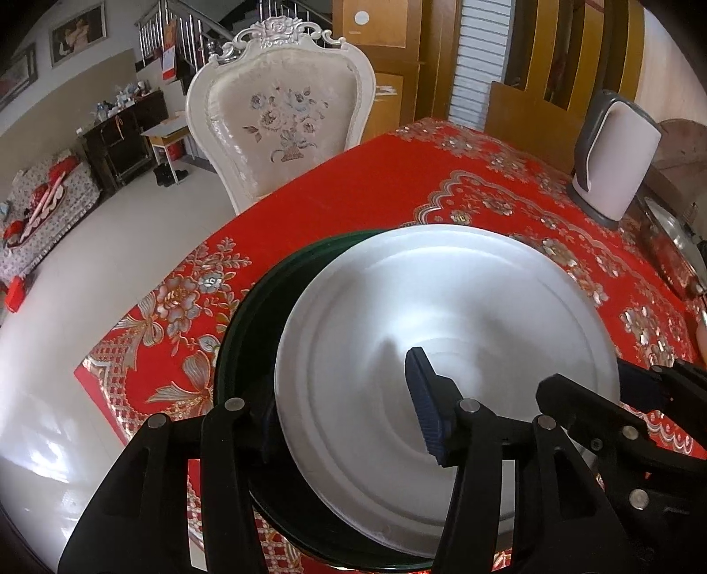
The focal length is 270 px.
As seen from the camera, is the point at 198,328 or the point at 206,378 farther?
the point at 198,328

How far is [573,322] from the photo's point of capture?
0.331 ft

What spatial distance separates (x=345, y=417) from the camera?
3.70 inches

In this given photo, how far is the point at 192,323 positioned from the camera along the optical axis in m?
0.201

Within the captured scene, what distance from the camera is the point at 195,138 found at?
472 mm

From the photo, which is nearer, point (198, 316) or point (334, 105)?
point (198, 316)

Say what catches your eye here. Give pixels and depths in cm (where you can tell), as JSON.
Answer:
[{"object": "white kettle", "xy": [614, 164]}, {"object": "dark green plate", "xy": [256, 326], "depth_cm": 11.0}, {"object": "white plate", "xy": [442, 345], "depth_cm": 13.8}, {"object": "white upholstered chair", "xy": [278, 119], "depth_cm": 55.0}]

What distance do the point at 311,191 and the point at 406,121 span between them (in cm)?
80.8

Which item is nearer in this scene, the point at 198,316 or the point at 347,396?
the point at 347,396

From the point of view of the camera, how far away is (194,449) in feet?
0.204

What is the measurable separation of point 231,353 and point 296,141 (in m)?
0.656

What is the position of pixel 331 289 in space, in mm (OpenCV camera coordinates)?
(-8, 0, 111)

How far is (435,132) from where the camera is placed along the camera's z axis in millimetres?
485

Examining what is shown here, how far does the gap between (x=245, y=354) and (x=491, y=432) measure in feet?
0.304

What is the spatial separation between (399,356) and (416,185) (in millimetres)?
271

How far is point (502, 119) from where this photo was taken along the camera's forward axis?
72.0cm

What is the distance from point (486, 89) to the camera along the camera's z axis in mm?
696

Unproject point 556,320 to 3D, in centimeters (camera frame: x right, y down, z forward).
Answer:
(10.5, 1.6, 10.9)
